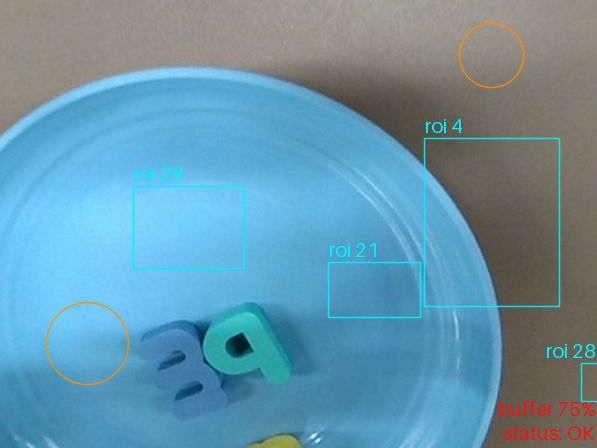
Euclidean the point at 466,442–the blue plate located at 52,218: 6.4 in
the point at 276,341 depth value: 8.6 in
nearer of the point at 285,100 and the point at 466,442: The point at 285,100
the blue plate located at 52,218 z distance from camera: 8.4 in
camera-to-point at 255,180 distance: 8.1 in
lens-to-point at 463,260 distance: 7.8 in
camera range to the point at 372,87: 8.0 in
